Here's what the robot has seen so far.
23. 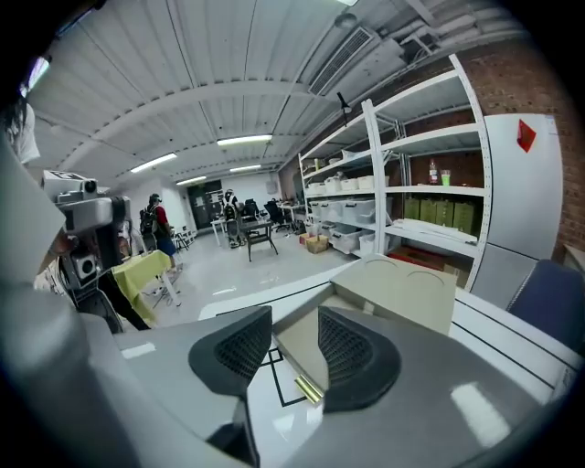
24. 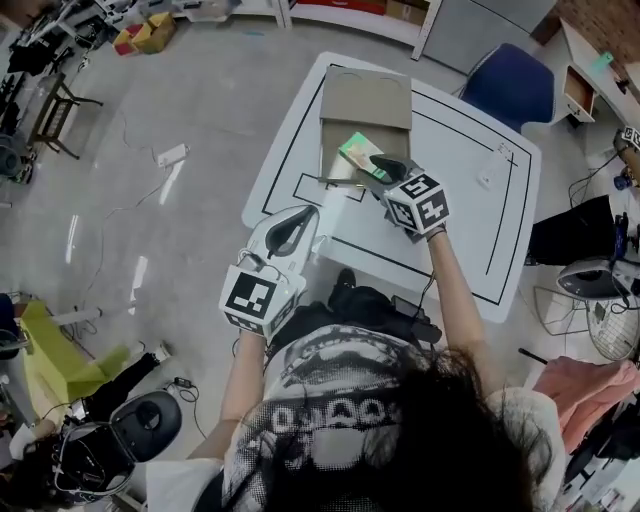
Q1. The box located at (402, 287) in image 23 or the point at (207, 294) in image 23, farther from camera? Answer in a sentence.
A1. The point at (207, 294) in image 23 is more distant.

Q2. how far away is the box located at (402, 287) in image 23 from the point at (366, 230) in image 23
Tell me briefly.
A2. Roughly 1.81 m in a straight line.

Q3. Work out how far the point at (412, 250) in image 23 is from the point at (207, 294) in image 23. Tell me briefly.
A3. roughly 2.72 m

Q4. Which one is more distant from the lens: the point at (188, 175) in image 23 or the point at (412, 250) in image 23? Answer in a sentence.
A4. The point at (188, 175) in image 23 lies farther out.

